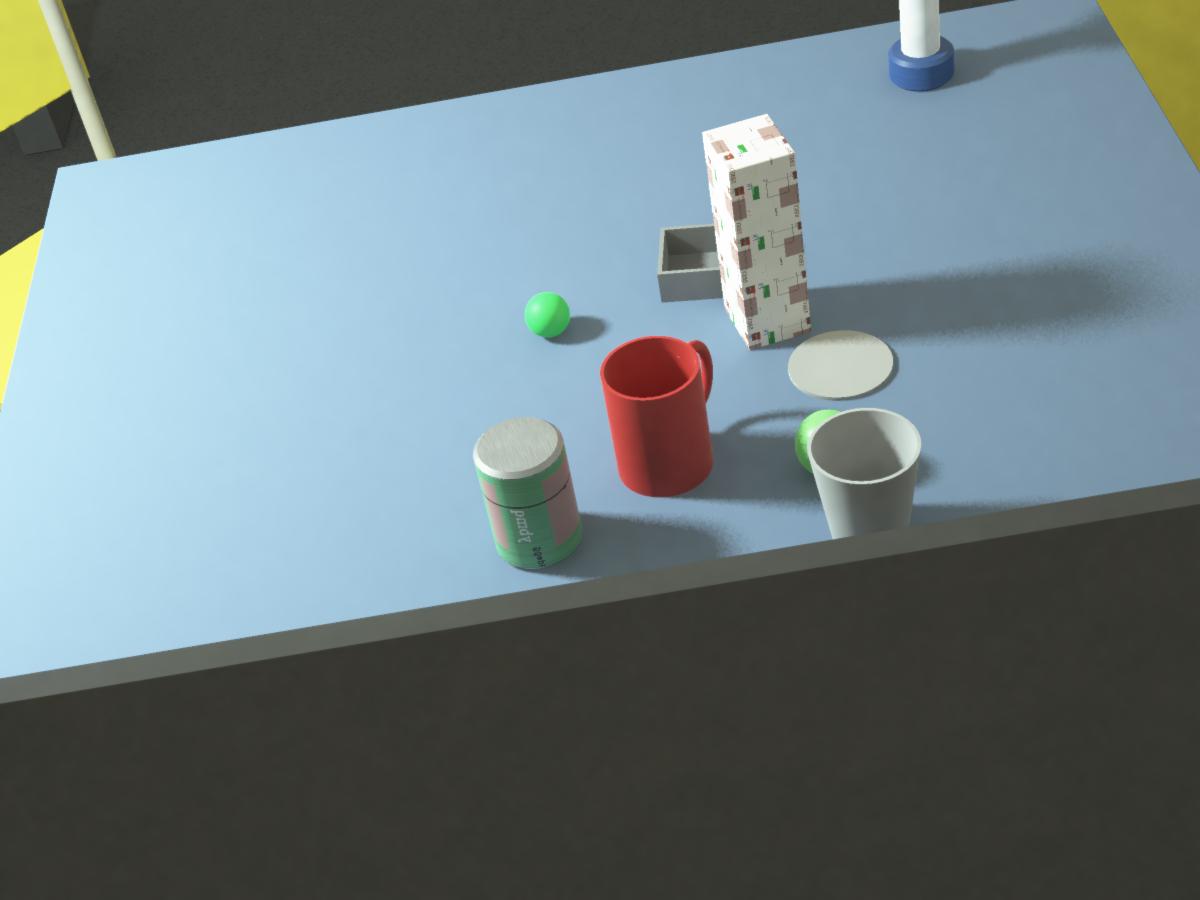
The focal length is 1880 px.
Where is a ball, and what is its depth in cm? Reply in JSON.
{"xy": [547, 314], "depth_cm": 175.9}
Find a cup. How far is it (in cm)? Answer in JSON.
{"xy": [865, 458], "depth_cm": 152.9}
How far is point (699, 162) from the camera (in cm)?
197.4
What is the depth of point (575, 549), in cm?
156.4
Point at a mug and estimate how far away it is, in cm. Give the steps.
Pixel: (663, 425)
Edge pixels: (656, 336), (656, 496)
Size in the image = 496 − 336 = 160 px
Actual size ≈ 13.6 cm
Distance = focal length × actual size / size in the image = 1880 × 13.6 / 160 = 159.8 cm
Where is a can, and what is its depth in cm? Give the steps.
Pixel: (528, 492)
Edge pixels: (511, 419), (547, 566)
Size in the image = √((547 − 511)² + (566 − 419)²) = 151 px
Actual size ≈ 12.6 cm
Distance = focal length × actual size / size in the image = 1880 × 12.6 / 151 = 156.9 cm
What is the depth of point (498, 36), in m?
3.979
